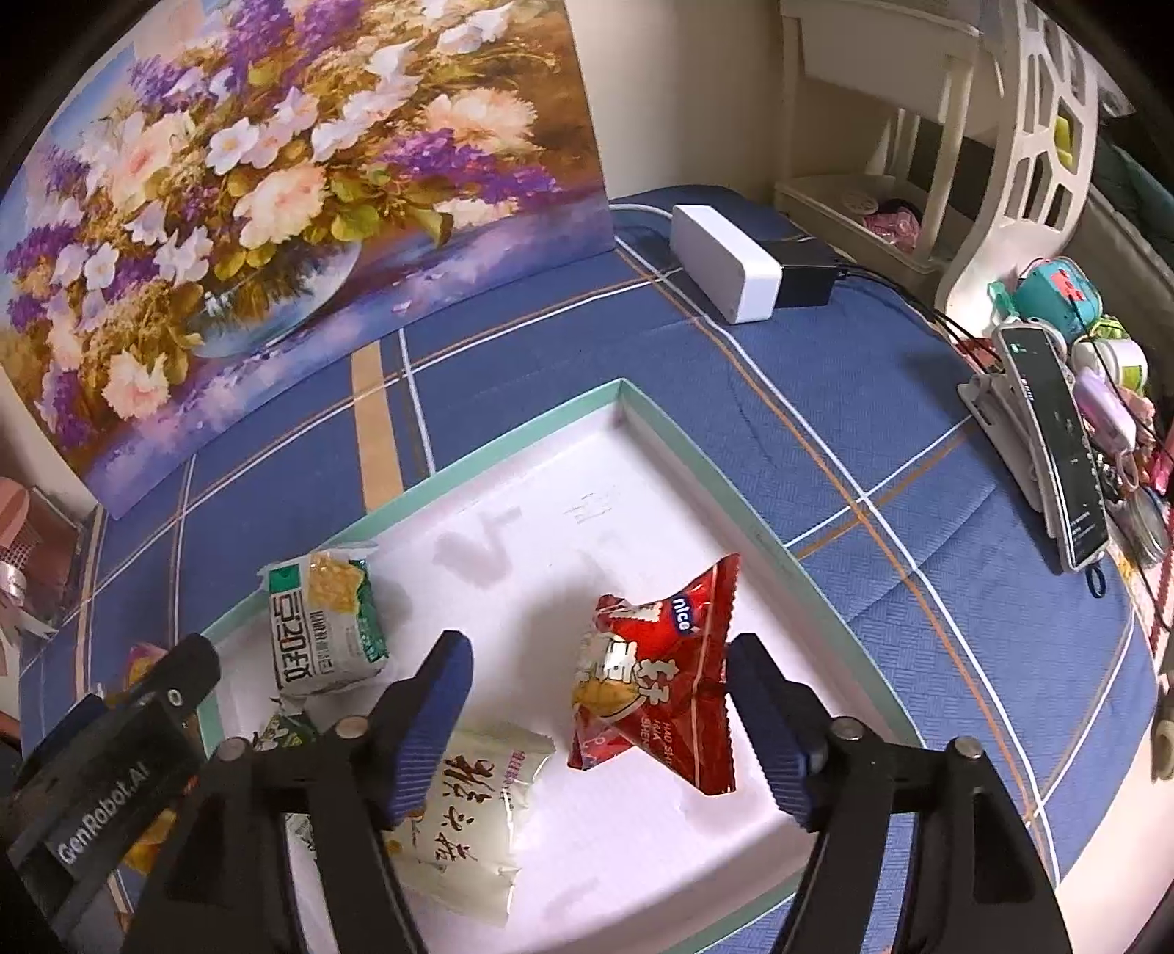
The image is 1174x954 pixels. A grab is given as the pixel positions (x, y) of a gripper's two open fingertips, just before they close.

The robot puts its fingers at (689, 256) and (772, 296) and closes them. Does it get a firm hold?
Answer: No

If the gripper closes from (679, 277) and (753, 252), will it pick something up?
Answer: Yes

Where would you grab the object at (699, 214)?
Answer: [[677, 274], [790, 286]]

